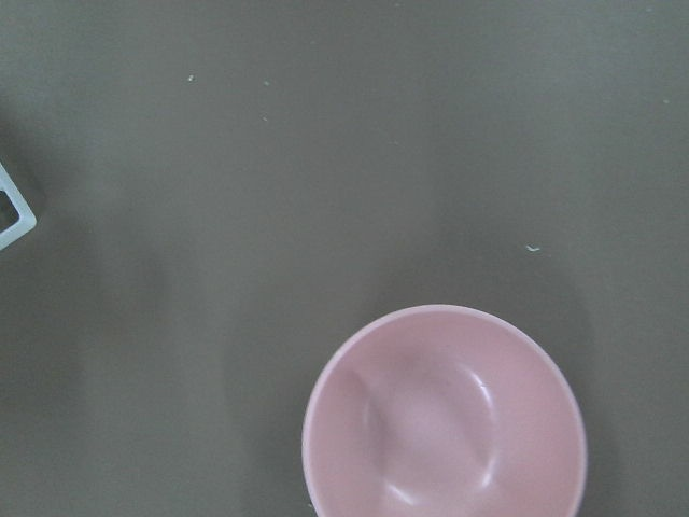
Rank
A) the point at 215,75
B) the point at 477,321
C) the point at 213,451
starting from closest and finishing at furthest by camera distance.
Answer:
the point at 477,321, the point at 213,451, the point at 215,75

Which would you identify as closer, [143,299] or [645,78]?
[143,299]

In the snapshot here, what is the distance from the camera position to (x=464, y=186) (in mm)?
306

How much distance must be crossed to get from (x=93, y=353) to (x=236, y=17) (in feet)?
0.728

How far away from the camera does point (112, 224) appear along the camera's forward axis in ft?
0.981

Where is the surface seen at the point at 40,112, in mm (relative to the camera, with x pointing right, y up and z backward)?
(-186, 91, -305)

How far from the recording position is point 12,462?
0.285 meters

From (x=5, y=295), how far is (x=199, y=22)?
20.3cm

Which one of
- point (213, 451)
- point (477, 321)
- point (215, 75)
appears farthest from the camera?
point (215, 75)

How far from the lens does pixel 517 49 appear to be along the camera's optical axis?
1.034 feet

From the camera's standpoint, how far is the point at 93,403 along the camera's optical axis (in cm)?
28.9

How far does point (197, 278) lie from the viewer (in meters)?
0.297

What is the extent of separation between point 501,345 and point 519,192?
0.103 m

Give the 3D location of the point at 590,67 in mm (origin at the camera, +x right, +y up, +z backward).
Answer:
(155, 122, -315)

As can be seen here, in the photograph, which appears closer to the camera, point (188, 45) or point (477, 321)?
point (477, 321)

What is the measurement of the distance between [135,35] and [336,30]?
0.411ft

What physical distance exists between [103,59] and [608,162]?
0.318 m

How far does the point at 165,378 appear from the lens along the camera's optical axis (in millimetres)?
291

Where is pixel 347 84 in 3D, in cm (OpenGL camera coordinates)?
(0.1, 11.0, -31.1)

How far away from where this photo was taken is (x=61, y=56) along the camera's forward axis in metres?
0.309

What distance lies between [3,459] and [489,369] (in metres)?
0.280

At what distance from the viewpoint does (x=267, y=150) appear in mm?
305

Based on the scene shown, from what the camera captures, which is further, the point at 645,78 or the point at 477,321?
the point at 645,78
